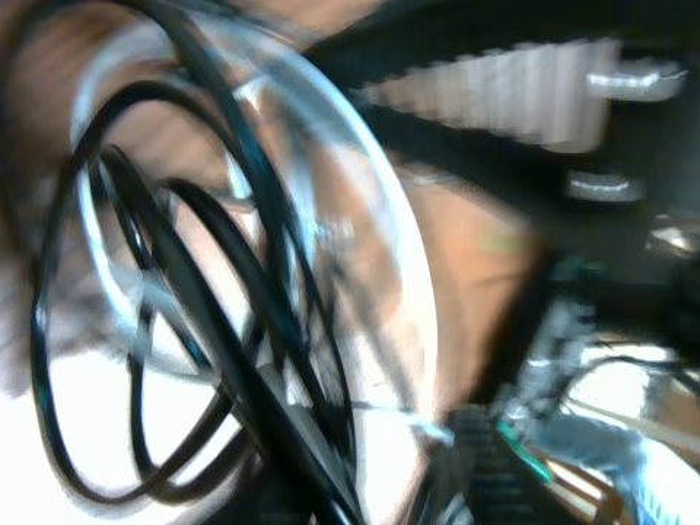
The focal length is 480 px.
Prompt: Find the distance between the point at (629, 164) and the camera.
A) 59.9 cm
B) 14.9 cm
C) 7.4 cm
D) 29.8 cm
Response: C)

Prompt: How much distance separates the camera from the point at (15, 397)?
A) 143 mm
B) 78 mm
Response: A)

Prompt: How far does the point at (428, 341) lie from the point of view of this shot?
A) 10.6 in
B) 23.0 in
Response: A)

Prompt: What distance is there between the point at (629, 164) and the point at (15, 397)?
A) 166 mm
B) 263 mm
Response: A)

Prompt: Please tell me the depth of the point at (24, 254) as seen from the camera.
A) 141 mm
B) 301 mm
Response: A)

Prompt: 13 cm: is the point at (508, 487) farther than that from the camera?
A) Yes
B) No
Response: B)

